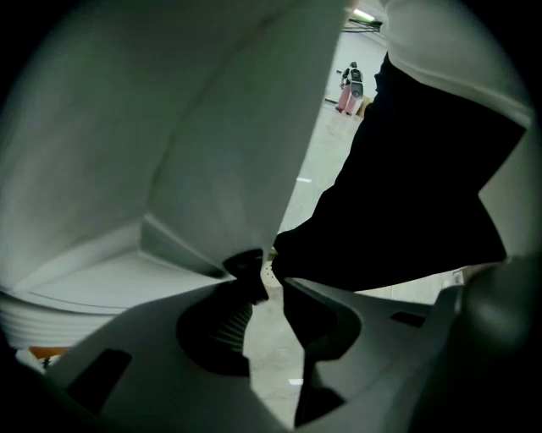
Q1. Of point x=327, y=151 and point x=288, y=222, which lies nearer to the camera?
A1. Point x=288, y=222

Q2. Point x=311, y=167 vs point x=250, y=332, which is nearer the lens?
A2. Point x=250, y=332

Q3. Given point x=295, y=211 and point x=273, y=332, return the one closer to the camera.
A3. Point x=273, y=332

Q4. I'm checking: point x=253, y=329 further than 30 cm from the camera? Return a boolean.
A4. True

Q5. Please estimate how far point x=273, y=332 lies from point x=288, y=222.
A5. Around 59 cm

